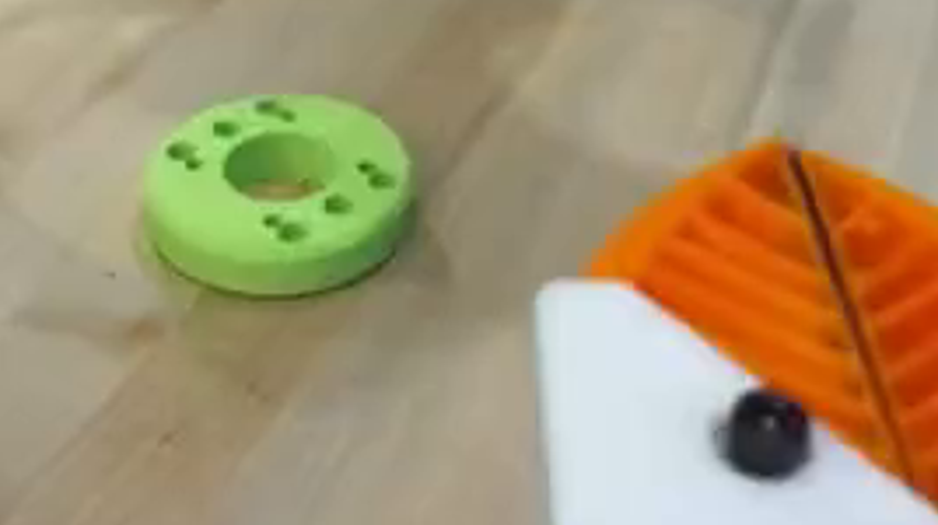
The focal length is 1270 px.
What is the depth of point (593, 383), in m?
0.12
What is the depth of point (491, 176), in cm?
45.5
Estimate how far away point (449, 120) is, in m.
0.48
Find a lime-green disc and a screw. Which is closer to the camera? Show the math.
Lime-green disc: pixel (278, 180), depth ~ 43.6 cm
Screw: pixel (768, 428), depth ~ 10.6 cm
Comparison: 10.6 < 43.6
Answer: screw
